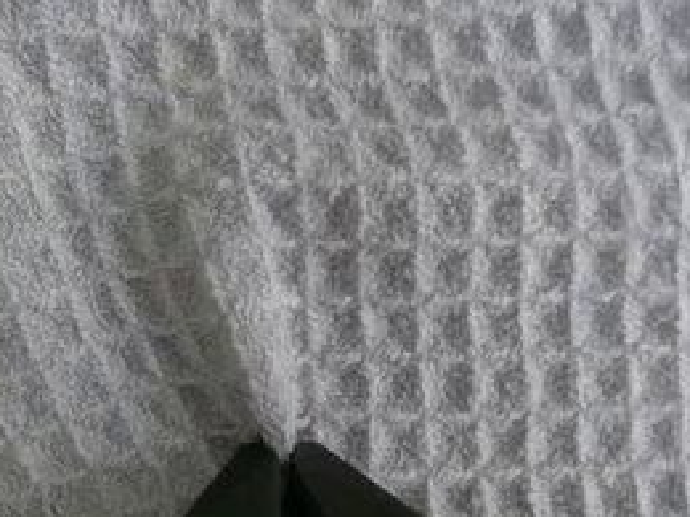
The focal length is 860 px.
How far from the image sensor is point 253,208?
0.355ft

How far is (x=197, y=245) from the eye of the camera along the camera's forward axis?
0.107 meters

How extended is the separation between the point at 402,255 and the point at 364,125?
0.056 feet

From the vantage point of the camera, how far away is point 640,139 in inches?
4.71

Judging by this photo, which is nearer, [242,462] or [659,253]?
[242,462]

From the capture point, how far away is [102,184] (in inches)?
4.17

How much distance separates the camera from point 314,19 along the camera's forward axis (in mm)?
111

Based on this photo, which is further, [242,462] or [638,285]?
[638,285]

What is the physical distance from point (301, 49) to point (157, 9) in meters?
0.019

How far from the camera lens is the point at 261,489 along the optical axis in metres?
0.087

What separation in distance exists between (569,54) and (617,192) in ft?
0.061

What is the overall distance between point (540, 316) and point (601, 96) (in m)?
0.029

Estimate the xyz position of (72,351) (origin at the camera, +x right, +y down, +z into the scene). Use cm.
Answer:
(-3.5, 1.2, 10.6)

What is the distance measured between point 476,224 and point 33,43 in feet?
0.195

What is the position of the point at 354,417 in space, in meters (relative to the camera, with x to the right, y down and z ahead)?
(0.001, 0.021, 0.113)

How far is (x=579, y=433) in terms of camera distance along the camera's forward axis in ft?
0.391

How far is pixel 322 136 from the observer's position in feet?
0.363

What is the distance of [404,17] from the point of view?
0.113 meters

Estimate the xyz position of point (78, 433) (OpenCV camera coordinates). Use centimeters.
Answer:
(-3.4, 2.3, 10.6)
